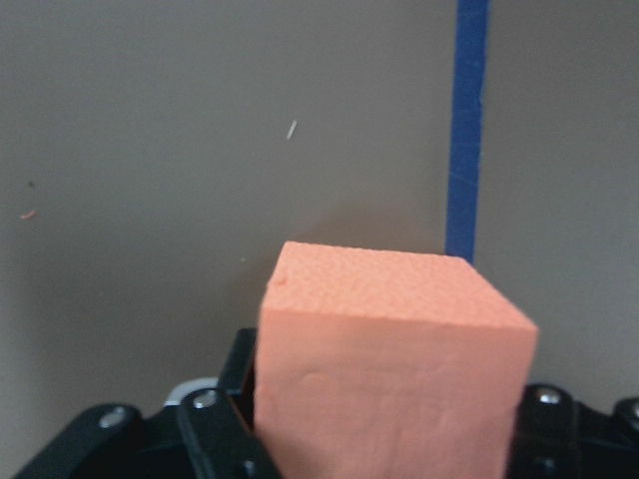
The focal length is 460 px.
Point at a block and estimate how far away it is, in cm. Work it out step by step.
Location: (393, 358)
Edges: (256, 357), (524, 381)
Apparent size = sqrt((524 - 256)^2 + (381 - 357)^2) = 269 px
Real size ≈ 6.3 cm
Depth = focal length * real size / apparent size = 460 * 6.3 / 269 = 10.8 cm
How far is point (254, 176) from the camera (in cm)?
16.8
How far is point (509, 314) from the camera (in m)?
0.114
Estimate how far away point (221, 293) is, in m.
0.172
